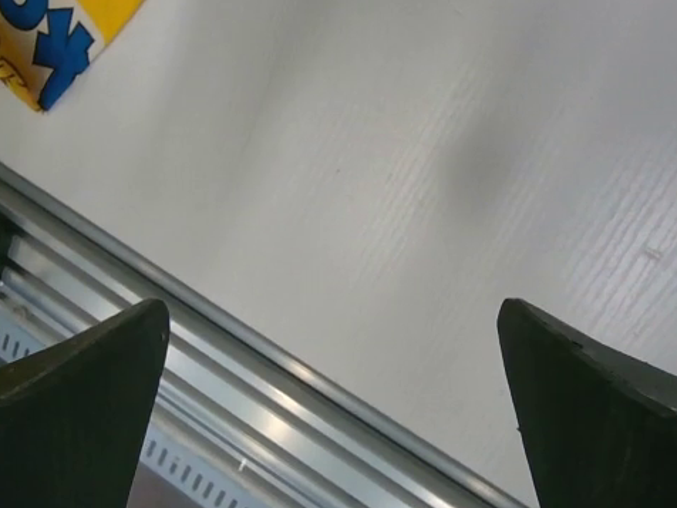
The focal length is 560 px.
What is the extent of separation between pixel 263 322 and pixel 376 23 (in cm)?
20.1

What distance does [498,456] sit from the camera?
347 mm

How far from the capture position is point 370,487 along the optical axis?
38.3 cm

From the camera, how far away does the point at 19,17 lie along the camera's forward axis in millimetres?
374

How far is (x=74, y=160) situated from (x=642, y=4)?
0.363 metres

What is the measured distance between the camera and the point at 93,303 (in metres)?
0.420

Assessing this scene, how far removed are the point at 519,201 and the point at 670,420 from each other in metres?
0.240

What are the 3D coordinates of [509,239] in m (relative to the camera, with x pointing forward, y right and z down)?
(0.309, 0.095, -0.008)

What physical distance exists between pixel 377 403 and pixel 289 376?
0.208 ft

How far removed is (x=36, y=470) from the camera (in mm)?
86

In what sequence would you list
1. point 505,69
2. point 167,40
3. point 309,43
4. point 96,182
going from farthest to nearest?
point 96,182
point 167,40
point 309,43
point 505,69

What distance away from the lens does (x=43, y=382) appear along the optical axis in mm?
89

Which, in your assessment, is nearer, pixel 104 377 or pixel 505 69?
pixel 104 377

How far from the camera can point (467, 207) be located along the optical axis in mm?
312

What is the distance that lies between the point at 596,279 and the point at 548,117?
0.091m

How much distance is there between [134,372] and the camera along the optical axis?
0.125m

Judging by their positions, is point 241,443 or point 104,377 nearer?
point 104,377

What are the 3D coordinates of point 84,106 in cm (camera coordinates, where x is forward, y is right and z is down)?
(37.9, -17.4, -10.2)

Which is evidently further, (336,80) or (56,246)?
(56,246)

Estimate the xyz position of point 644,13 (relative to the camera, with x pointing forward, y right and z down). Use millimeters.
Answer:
(259, 148, -116)

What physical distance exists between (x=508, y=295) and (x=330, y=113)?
147 millimetres

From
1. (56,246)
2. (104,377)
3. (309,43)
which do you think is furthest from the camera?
(56,246)

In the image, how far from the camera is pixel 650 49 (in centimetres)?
26.3
